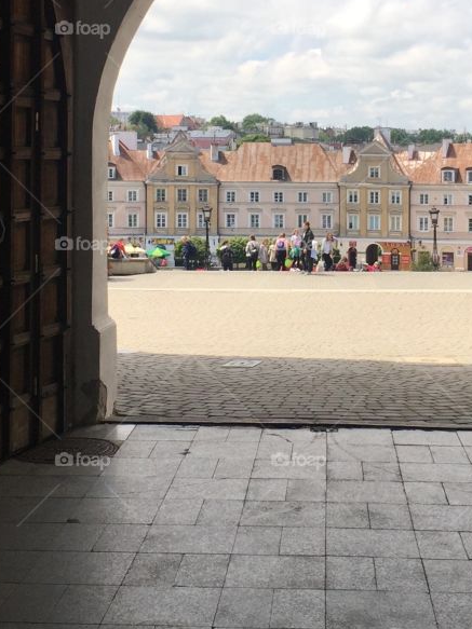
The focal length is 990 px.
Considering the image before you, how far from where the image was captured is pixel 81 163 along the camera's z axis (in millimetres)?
7878

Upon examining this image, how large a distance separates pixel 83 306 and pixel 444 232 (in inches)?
2859

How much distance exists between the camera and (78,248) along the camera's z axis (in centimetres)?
789

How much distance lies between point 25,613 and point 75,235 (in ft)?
12.5

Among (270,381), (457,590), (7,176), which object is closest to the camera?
(457,590)

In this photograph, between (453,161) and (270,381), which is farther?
(453,161)

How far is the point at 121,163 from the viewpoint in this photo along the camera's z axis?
76.0m

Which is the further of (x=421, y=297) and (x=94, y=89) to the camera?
(x=421, y=297)

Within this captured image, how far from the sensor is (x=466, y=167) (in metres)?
77.6

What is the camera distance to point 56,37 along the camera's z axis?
7.37 metres

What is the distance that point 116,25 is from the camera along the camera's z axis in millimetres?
7677

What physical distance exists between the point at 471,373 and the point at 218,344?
3.07 m

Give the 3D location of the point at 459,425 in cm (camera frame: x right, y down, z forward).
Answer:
(171, 84, 772)

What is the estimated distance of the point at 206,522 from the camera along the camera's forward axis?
5.79 m

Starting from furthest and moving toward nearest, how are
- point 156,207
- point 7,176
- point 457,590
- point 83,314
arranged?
point 156,207, point 83,314, point 7,176, point 457,590

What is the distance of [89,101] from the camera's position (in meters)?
7.78

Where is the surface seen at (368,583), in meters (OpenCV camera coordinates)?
(0.64, 1.27, 4.95)

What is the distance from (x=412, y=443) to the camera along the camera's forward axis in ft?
23.9

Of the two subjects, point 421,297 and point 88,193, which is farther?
point 421,297

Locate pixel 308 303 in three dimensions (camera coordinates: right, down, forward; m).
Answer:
(1.13, -0.18, 15.62)

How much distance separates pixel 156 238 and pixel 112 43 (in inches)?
2734

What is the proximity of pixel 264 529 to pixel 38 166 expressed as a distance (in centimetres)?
311

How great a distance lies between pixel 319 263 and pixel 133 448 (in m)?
19.7
